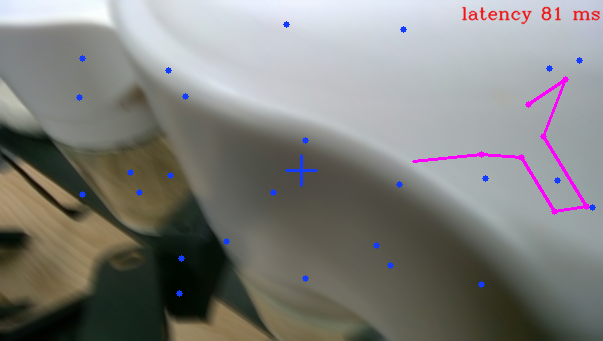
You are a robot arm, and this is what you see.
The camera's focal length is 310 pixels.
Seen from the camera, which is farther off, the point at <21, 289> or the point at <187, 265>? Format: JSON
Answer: {"estimate": "point at <21, 289>"}
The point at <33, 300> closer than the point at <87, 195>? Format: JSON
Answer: {"estimate": false}
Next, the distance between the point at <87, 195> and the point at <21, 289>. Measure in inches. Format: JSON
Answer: {"estimate_in": 10.7}
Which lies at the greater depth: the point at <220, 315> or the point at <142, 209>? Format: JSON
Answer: {"estimate": "point at <220, 315>"}
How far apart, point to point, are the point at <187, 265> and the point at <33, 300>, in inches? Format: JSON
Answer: {"estimate_in": 15.8}
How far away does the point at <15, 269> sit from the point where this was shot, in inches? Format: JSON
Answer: {"estimate_in": 14.6}
